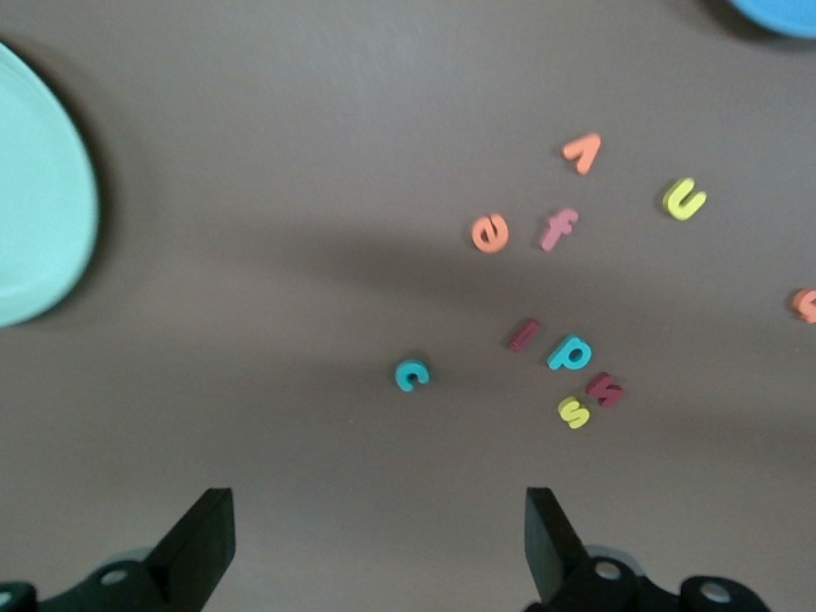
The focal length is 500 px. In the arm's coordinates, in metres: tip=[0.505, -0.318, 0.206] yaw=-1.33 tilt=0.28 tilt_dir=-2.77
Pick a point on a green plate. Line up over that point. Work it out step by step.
Green plate: pixel (49, 203)
Where the gripper would land: (385, 293)
Gap right in the image ≈ -0.221 m
Gap up in the image ≈ 0.073 m
Image right, in the arm's axes = (cos(yaw), sin(yaw)) = (cos(-1.33), sin(-1.33)) = (0.238, -0.971)
Image up, in the arm's axes = (-sin(yaw), cos(yaw)) = (0.971, 0.238)
Move = gap right · image right + gap up · image up = -0.221 · (0.238, -0.971) + 0.073 · (0.971, 0.238) = (0.018, 0.232) m
Target = tip + move = (0.505, -0.318) + (0.018, 0.232) = (0.523, -0.086) m
Distance to move = √(0.018² + 0.232²) = 0.233 m
Already lined up (within 0.02 m)? 0.233 ≥ 0.02, so no
